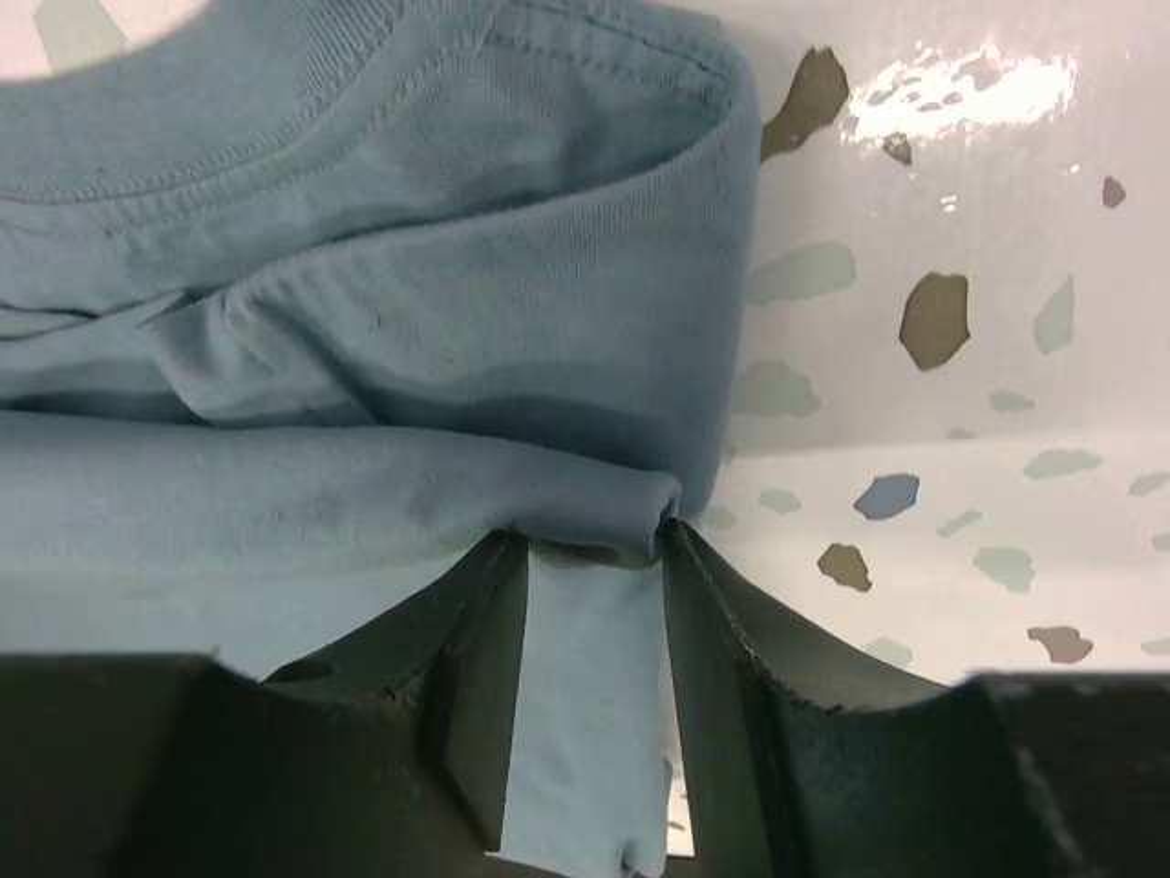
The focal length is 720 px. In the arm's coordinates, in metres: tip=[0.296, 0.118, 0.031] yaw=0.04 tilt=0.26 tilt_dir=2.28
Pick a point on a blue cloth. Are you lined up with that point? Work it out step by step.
Blue cloth: pixel (372, 278)
Going straight down, the gripper lands at: (592, 536)
Error right in the image: about -0.043 m
Error up in the image: about 0.050 m
Image right, in the arm's axes = (cos(yaw), sin(yaw)) = (cos(0.04), sin(0.04)) = (0.999, 0.040)
Image up, in the arm's axes = (-sin(yaw), cos(yaw)) = (-0.040, 0.999)
Move = error right * image right + error up * image up = -0.043 * (0.999, 0.040) + 0.050 * (-0.040, 0.999) = (-0.045, 0.048) m
Target = tip + move = (0.296, 0.118) + (-0.045, 0.048) = (0.251, 0.166) m
Distance to move = sqrt((-0.045)^2 + 0.048^2) = 0.066 m
Lined up (within 0.02 m)? 0.066 >= 0.02, so no
